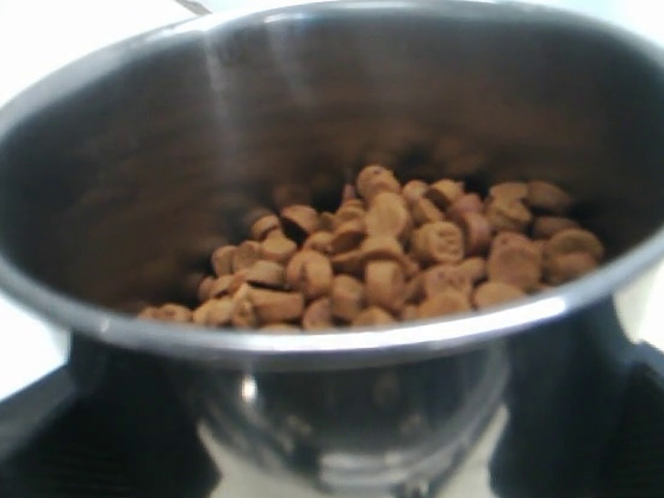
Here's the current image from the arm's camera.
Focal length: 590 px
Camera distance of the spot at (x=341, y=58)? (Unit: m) About 0.138 m.
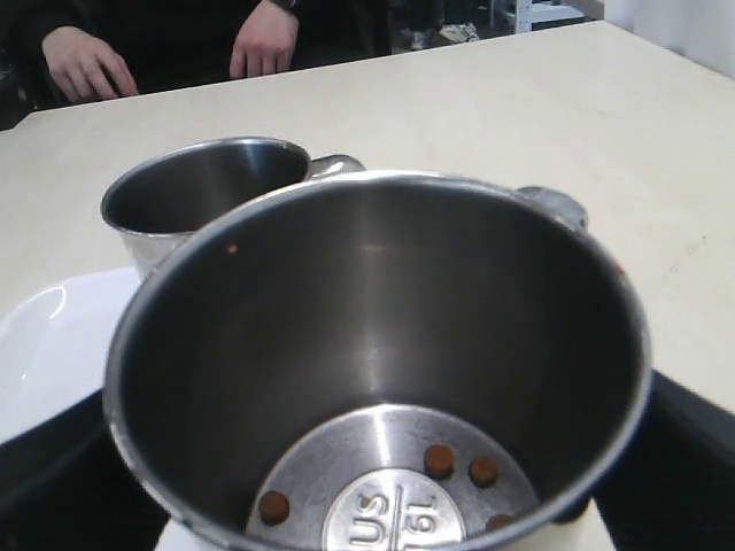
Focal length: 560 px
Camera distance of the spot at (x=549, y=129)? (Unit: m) About 0.436 m.
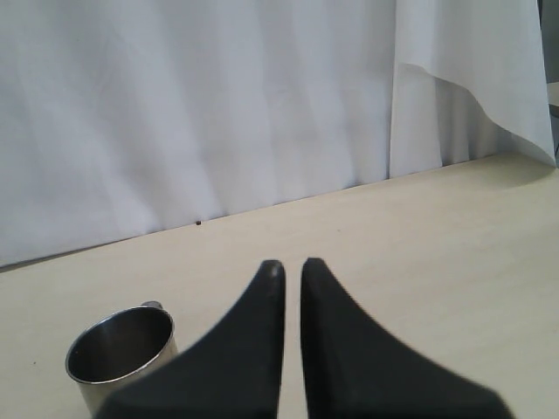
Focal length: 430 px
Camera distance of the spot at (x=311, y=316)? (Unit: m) About 0.090 m.
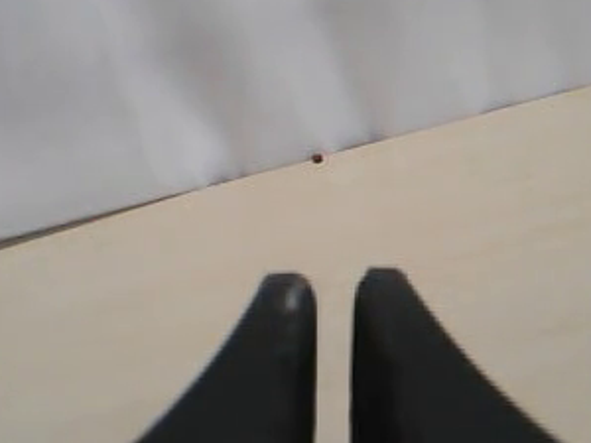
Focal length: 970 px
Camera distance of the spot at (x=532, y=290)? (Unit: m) About 0.527 m.
